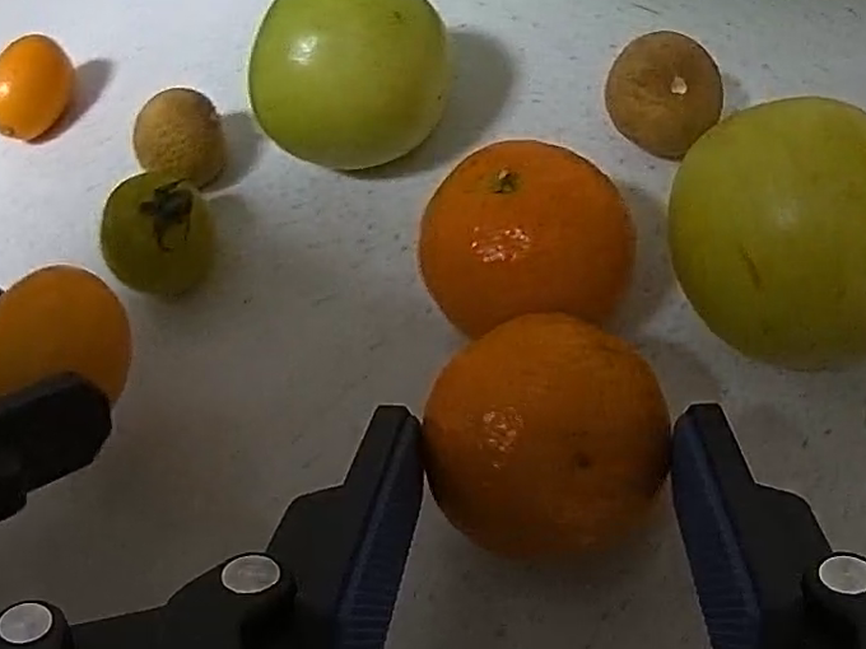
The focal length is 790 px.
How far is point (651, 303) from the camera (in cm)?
16.4
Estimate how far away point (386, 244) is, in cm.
18.1
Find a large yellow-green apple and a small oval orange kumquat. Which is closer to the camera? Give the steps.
Large yellow-green apple: at (801, 232), depth ≈ 12.1 cm
Small oval orange kumquat: at (28, 85), depth ≈ 21.0 cm
Comparison: 12.1 < 21.0
Closer to the camera: large yellow-green apple
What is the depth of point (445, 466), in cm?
11.5
